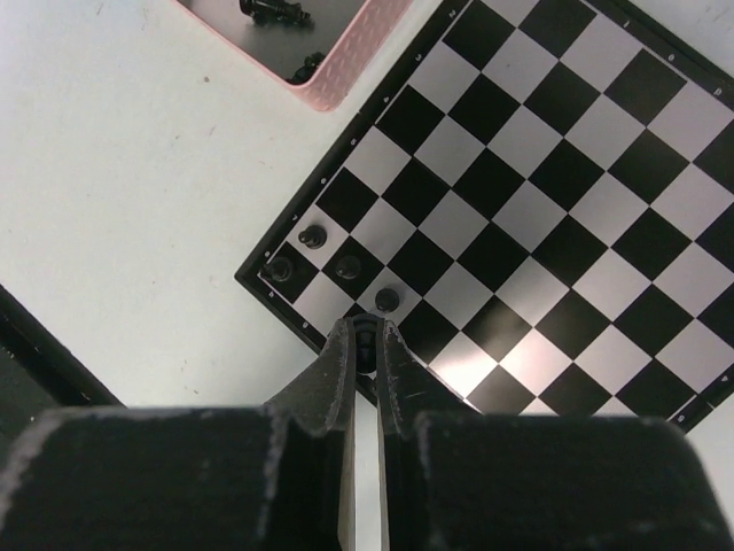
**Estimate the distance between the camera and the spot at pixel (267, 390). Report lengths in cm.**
33.4 cm.

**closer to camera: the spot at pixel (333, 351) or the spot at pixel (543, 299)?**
The spot at pixel (333, 351).

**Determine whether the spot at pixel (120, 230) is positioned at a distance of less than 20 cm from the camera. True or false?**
False.

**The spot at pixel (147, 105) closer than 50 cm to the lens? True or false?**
True.

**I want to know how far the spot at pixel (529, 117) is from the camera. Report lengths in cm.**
26.5 cm.

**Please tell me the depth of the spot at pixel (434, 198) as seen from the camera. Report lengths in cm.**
28.1 cm.

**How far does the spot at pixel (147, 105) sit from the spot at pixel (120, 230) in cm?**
9.8 cm.

